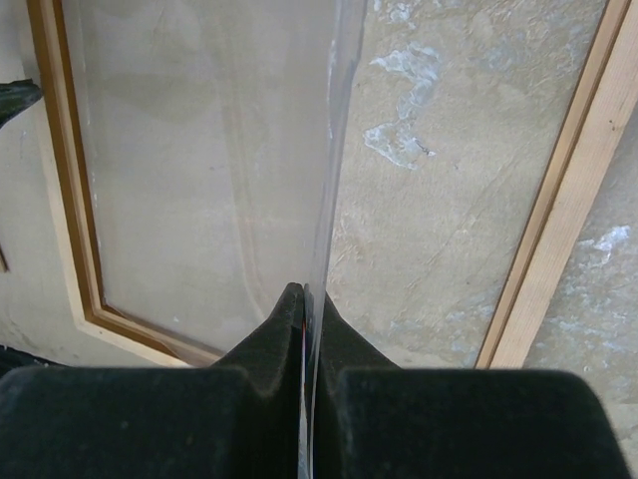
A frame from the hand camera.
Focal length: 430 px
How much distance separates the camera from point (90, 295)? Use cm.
36.9

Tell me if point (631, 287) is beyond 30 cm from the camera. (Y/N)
N

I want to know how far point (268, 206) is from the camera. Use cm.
27.0

